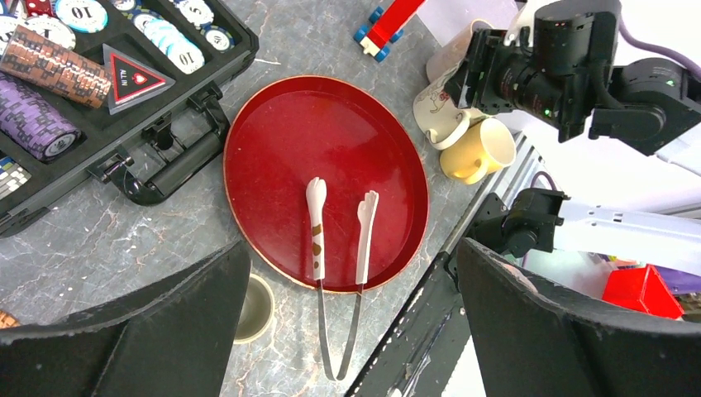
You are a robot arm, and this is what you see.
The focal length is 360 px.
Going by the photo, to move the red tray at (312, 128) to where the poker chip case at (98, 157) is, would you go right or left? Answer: left
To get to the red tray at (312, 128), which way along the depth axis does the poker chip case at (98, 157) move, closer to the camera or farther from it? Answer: farther
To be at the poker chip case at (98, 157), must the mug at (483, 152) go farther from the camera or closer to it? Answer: closer
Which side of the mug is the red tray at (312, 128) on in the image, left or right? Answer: left
